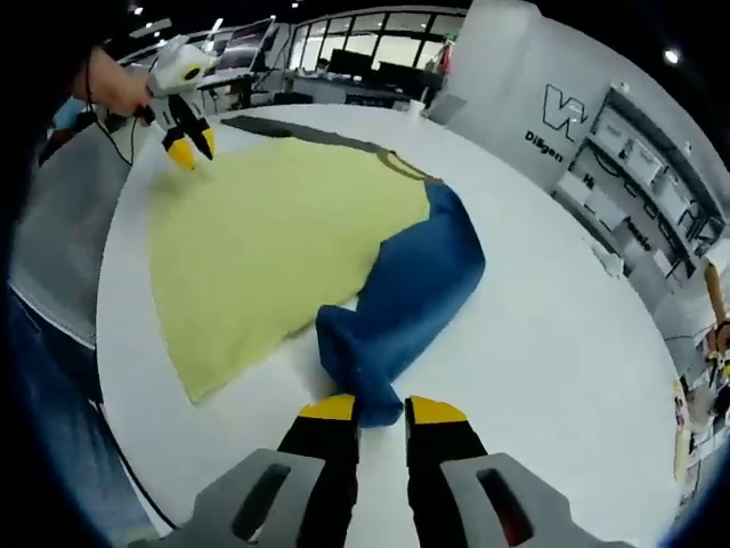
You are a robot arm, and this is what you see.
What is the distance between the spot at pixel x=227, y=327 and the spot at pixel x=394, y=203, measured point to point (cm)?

24.3 centimeters

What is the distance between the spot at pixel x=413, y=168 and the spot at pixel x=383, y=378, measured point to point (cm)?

38.9 centimeters

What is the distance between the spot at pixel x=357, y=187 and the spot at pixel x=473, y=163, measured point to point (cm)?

46.4 centimeters

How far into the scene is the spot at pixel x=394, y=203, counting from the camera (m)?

0.303 meters

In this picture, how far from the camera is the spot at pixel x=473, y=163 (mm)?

590 millimeters

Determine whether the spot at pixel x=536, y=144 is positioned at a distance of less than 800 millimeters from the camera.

no

